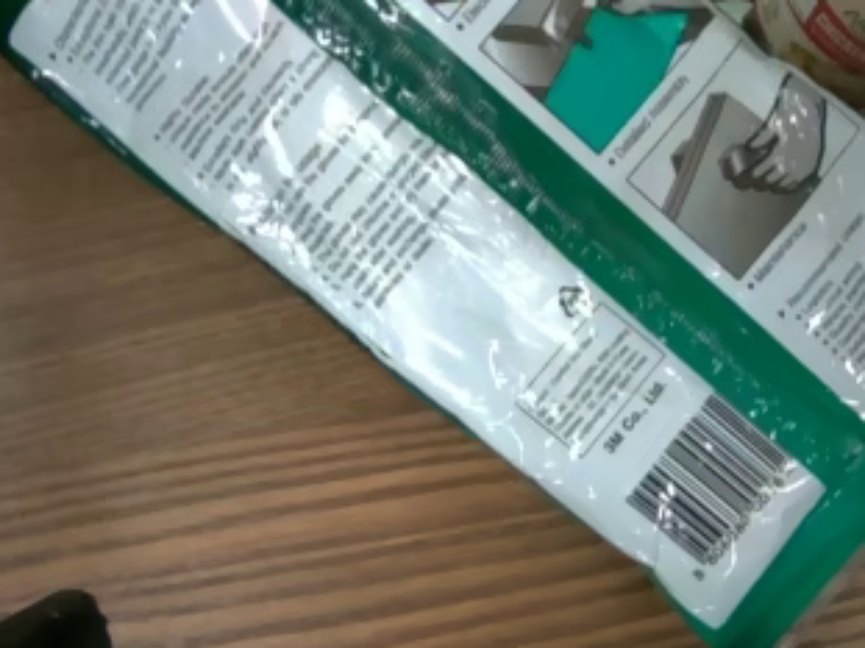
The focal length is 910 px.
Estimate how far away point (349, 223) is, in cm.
22.1
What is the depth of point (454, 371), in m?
0.23
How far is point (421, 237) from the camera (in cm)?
22.1
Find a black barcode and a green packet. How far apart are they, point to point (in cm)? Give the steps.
Black barcode: at (710, 482), depth ≈ 23.1 cm
Green packet: at (335, 9), depth ≈ 21.4 cm
Offset across the image ≈ 14.7 cm
Depth offset = 23.1 - 21.4 = 1.7 cm
Distance = √(offset across the image² + depth offset²) = √(14.7² + 1.7²) = 14.8 cm
